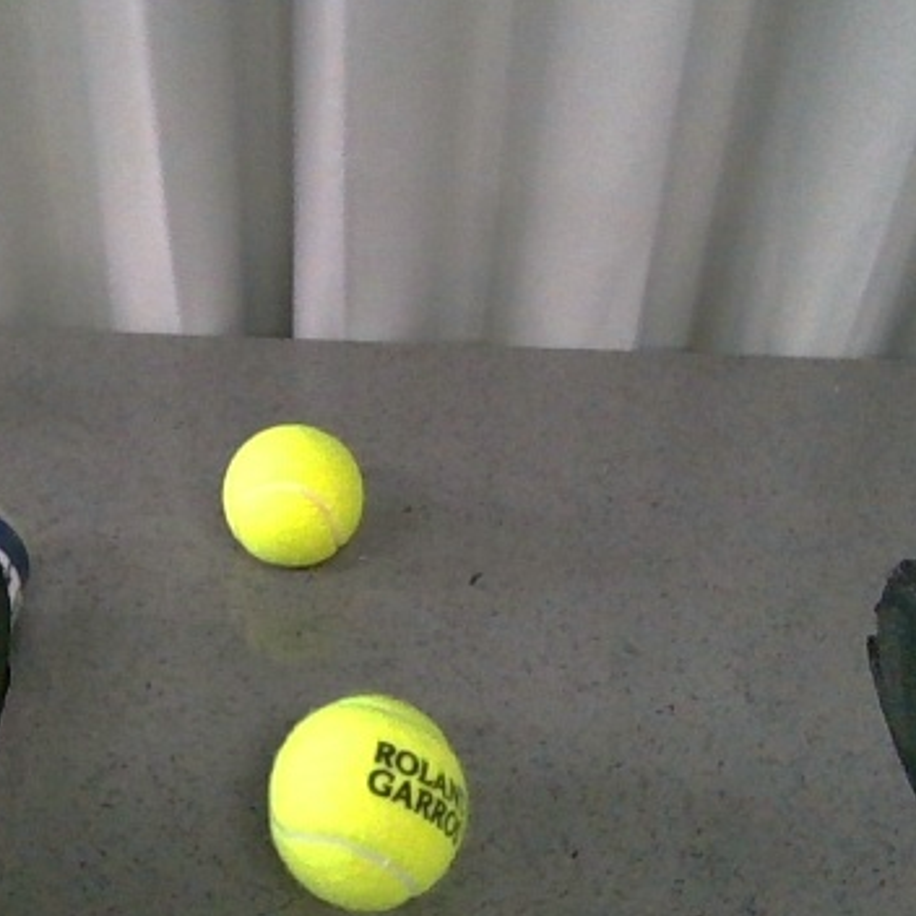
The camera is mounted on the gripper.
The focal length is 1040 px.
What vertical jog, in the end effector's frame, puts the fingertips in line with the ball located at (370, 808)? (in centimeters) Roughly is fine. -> 22 centimeters down.
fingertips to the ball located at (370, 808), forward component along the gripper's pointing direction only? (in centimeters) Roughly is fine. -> 14 centimeters forward.
